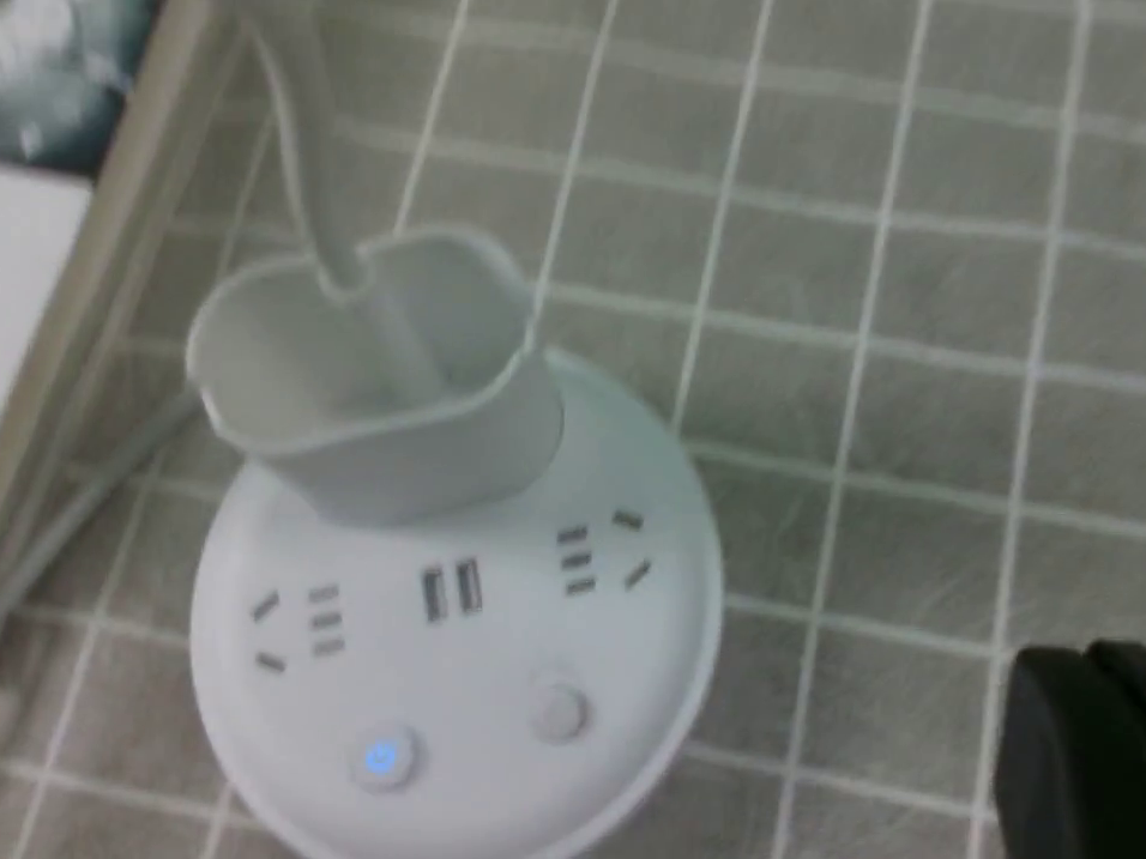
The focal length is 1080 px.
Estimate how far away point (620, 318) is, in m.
0.330
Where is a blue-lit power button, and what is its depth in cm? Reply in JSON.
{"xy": [382, 755], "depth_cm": 26.0}
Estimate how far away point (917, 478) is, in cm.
31.1
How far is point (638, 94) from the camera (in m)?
0.352
